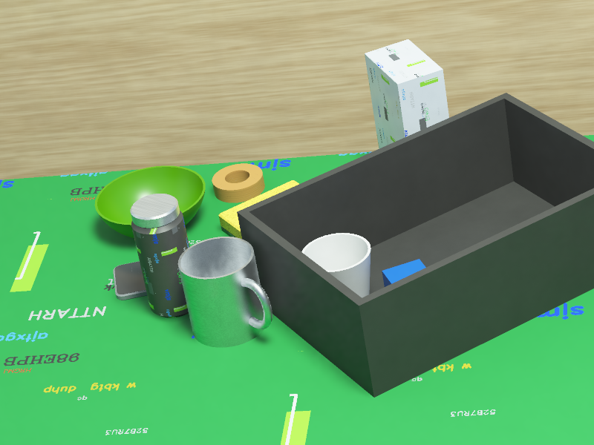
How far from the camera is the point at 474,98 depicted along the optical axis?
2.974m

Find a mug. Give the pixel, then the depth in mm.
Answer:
(223,292), 2278 mm

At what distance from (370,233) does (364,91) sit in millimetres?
590

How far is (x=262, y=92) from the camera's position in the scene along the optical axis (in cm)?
300.8

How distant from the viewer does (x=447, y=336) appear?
2215 mm

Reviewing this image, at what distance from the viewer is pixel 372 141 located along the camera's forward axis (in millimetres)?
3032

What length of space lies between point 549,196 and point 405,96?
0.693 feet

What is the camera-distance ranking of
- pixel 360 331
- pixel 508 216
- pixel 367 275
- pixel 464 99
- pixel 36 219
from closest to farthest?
pixel 360 331, pixel 367 275, pixel 508 216, pixel 36 219, pixel 464 99

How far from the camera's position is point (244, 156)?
307.1 centimetres

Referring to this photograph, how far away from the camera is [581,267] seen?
228.1 centimetres

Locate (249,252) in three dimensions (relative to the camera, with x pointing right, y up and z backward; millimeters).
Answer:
(-54, -34, -2323)

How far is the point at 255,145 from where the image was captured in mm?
3059

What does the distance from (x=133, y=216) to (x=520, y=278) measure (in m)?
0.444

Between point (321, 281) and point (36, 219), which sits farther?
point (36, 219)

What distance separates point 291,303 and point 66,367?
26.9 cm

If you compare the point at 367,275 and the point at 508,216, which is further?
the point at 508,216

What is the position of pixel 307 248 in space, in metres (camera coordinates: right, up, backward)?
(0.011, -0.030, -2.322)

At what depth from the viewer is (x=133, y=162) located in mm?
3099
